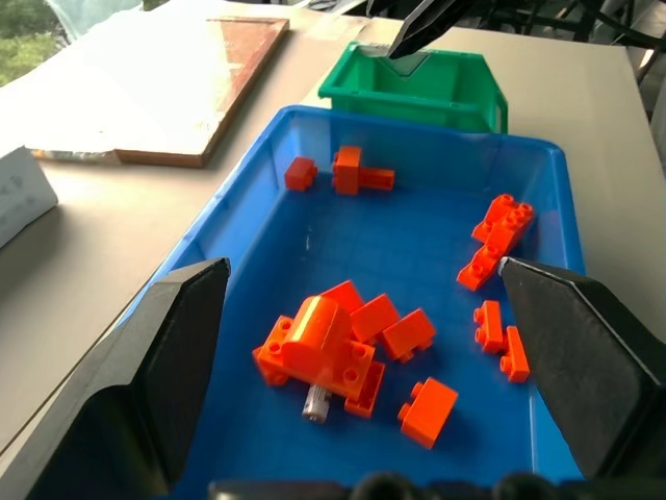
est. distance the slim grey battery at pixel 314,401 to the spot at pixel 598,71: 0.601 meters
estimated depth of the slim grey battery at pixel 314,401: 0.222 meters
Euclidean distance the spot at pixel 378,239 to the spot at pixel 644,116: 0.389 meters
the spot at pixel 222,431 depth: 0.224 meters
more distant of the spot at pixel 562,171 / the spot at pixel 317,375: the spot at pixel 562,171
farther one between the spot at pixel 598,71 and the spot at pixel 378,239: the spot at pixel 598,71
